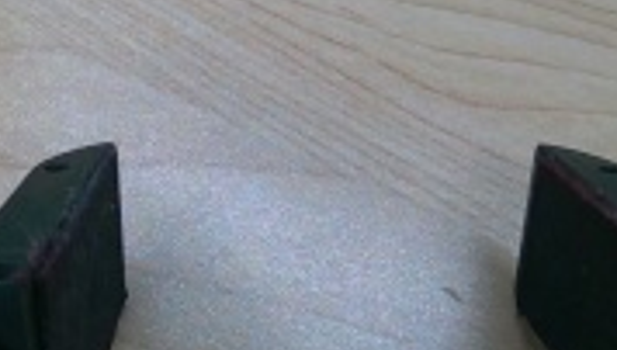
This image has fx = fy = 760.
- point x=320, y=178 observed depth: 12.6 cm
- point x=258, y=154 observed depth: 12.7 cm
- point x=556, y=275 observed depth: 9.1 cm
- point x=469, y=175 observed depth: 12.8 cm
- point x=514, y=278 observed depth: 12.0 cm
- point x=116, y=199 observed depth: 9.4 cm
